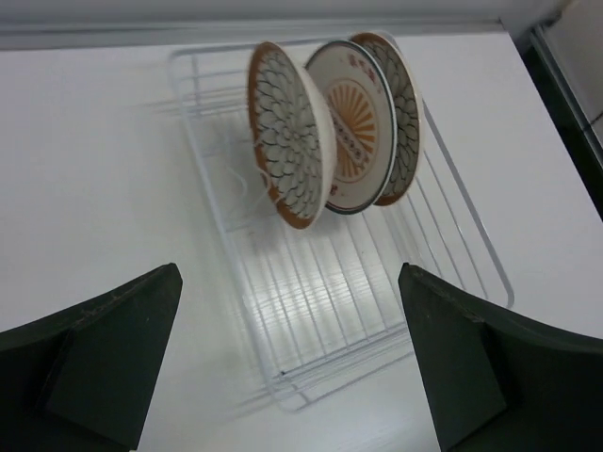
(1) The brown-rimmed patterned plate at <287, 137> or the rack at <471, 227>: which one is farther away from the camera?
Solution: The rack.
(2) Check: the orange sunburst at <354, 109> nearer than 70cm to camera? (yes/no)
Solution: Yes.
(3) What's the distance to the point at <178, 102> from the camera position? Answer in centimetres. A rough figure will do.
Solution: 52cm.
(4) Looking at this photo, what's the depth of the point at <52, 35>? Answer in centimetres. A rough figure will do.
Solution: 50cm.
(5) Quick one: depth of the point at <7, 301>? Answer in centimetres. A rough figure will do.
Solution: 39cm.
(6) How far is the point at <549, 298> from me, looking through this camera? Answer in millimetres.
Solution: 588mm.
